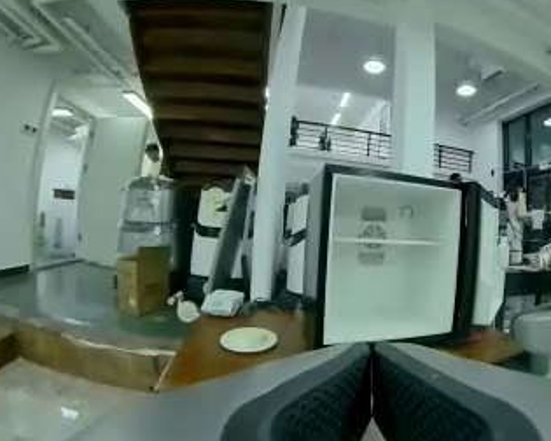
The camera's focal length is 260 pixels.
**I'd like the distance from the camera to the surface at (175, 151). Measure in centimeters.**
About 480.7 centimeters

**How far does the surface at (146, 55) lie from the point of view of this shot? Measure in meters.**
About 3.563 meters

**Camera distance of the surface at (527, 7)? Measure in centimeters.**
About 158.1 centimeters

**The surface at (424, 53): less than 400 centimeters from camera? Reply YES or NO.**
YES

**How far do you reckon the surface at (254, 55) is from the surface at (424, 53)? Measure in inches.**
About 87.8 inches

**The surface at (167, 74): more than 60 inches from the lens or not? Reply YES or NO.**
YES

